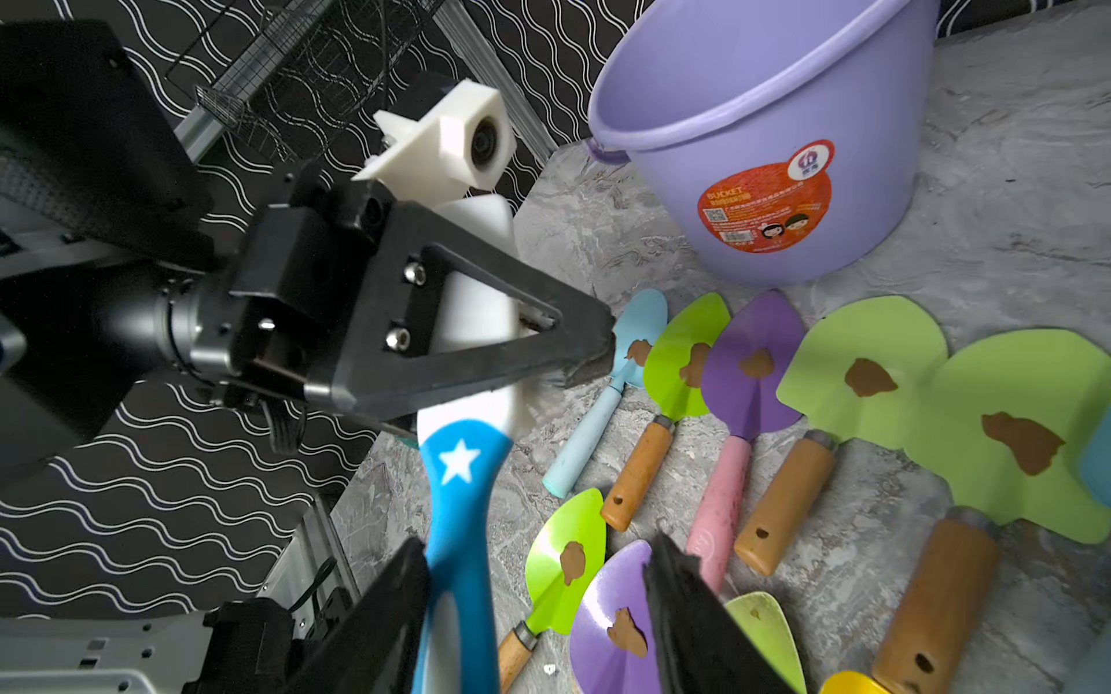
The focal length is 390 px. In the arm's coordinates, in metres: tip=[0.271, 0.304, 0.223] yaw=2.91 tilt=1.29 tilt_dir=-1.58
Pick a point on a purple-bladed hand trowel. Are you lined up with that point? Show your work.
Purple-bladed hand trowel: pixel (754, 350)
Going straight down, the gripper lands at: (770, 658)
Offset right in the picture ≈ 0.057 m (as if seen from straight overhead; perspective puts the point's pixel left of the landing spot)
Offset up in the picture ≈ 0.173 m
Picture right, in the arm's axes = (cos(yaw), sin(yaw)) = (cos(2.91), sin(2.91)) = (-0.973, 0.230)
Picture up, in the arm's axes = (-sin(yaw), cos(yaw)) = (-0.230, -0.973)
Move = offset right × picture right + offset up × picture up = 0.057 × (-0.973, 0.230) + 0.173 × (-0.230, -0.973) = (-0.095, -0.155) m
New position = tip + move = (0.271, 0.304) + (-0.095, -0.155) = (0.176, 0.149) m
Distance to move = √((-0.095)² + (-0.155)²) = 0.182 m
Lined up (within 0.02 m)? 0.182 ≥ 0.02, so no
